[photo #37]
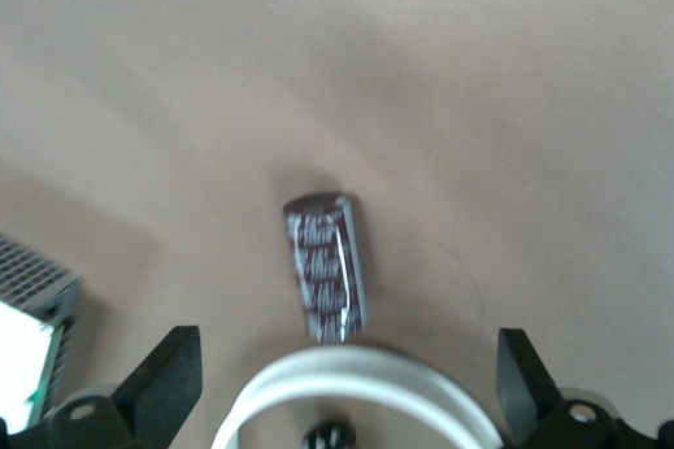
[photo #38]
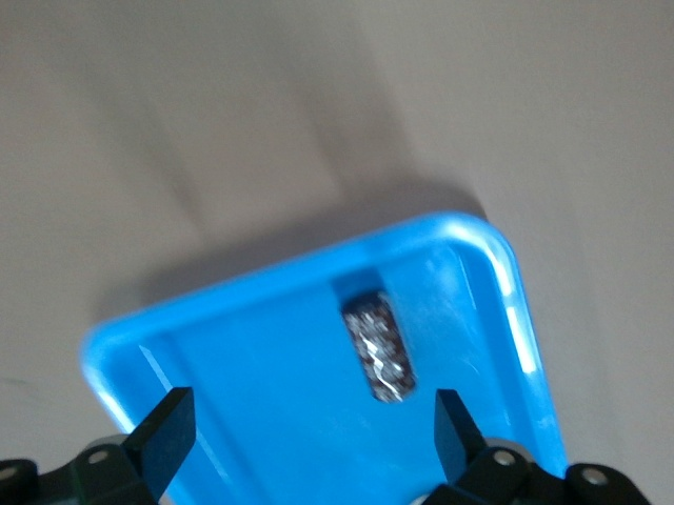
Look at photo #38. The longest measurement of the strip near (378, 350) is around 0.067 meters.
